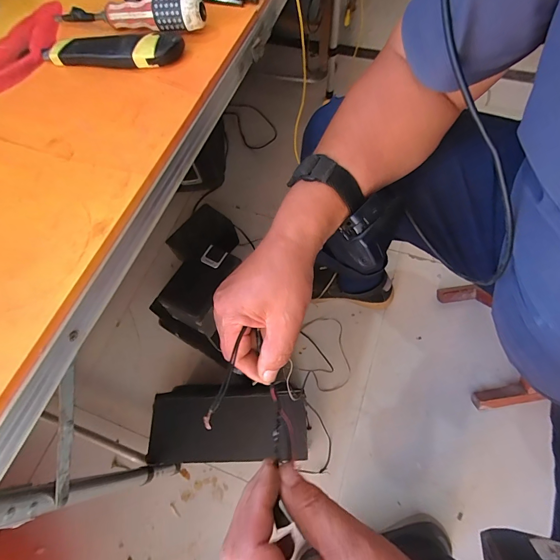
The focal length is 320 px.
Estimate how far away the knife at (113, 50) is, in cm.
33.8
